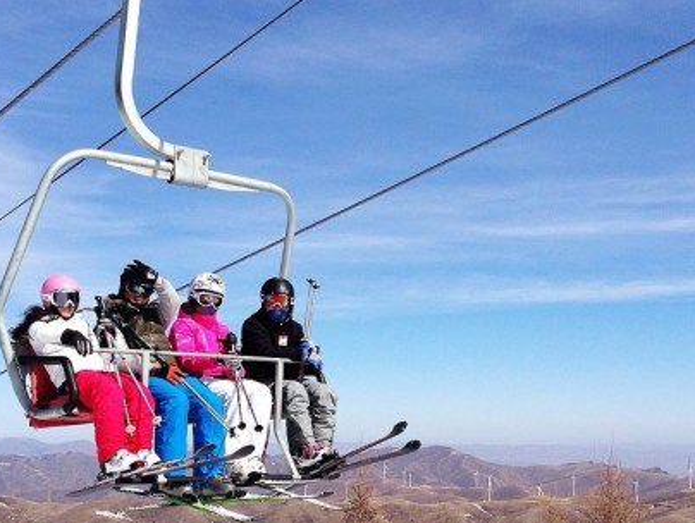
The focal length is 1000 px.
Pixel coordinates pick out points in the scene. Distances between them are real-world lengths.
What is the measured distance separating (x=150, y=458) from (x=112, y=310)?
1.59 m

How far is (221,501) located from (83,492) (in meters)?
1.99

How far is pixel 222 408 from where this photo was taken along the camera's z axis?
9812mm

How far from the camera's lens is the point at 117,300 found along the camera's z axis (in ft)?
32.1

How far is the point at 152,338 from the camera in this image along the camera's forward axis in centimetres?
990

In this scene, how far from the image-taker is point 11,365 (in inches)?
326

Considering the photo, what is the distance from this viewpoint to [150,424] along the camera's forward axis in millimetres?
9300

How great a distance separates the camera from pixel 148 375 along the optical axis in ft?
31.4

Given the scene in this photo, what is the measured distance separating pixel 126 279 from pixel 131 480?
2021mm

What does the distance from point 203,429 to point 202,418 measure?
10 centimetres

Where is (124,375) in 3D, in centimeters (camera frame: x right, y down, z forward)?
(-209, 108, 932)

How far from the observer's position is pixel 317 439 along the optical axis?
32.8 ft

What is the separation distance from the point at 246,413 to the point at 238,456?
1.16 metres

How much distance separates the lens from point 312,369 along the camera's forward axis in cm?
1007

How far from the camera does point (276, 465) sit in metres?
9.83

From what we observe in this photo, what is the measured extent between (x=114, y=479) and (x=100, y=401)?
73cm

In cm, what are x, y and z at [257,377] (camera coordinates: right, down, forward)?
(-92, 119, 1012)

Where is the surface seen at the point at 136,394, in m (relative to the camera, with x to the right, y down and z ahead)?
(-1.98, 1.25, 9.31)
